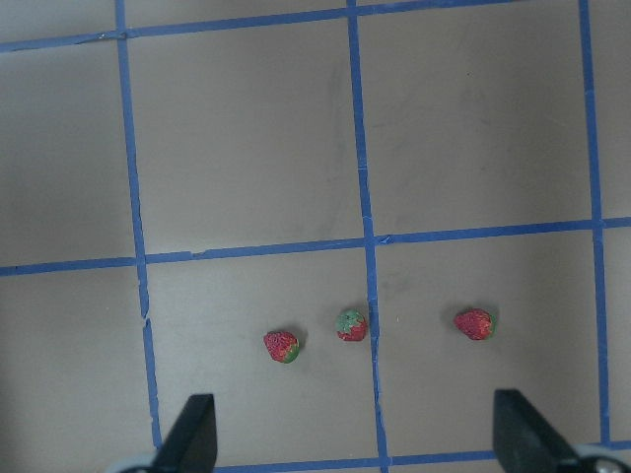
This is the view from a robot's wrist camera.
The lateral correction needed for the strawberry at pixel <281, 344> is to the left.
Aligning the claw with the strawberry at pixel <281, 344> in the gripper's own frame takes 2 inches to the left and 3 inches down.
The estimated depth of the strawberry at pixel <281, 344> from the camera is 18 inches.
